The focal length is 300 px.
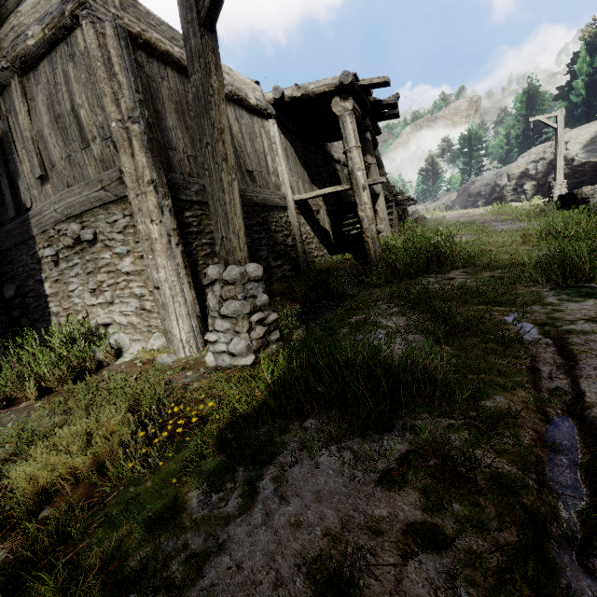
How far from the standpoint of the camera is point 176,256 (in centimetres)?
434

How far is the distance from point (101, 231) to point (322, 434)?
4.72 metres

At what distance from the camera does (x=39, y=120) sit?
4883 mm

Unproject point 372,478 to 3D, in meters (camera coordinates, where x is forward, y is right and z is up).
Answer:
(1.74, 0.43, -1.05)

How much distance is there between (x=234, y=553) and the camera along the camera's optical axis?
1.45m

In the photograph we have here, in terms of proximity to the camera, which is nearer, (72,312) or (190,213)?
(190,213)

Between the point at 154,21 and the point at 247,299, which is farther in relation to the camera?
the point at 154,21

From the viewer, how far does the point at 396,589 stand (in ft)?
4.05

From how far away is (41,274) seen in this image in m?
5.71

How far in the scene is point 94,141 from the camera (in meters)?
4.46

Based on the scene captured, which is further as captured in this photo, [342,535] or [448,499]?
[448,499]

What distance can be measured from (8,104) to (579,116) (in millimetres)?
42777

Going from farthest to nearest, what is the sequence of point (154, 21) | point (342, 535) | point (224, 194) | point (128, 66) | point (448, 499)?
point (154, 21) > point (128, 66) > point (224, 194) > point (448, 499) > point (342, 535)

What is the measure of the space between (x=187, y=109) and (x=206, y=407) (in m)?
5.44

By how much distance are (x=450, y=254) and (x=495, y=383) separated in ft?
16.1

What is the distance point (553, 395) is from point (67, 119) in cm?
684

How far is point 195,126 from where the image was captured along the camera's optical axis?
5672mm

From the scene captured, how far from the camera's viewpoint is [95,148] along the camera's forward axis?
4492mm

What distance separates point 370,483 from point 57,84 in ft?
21.8

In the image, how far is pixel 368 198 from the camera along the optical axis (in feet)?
26.1

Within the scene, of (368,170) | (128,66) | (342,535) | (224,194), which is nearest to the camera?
(342,535)

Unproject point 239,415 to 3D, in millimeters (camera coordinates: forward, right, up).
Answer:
(2545, -505, -998)

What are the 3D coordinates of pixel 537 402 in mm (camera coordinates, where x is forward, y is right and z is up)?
(2131, 1708, -742)
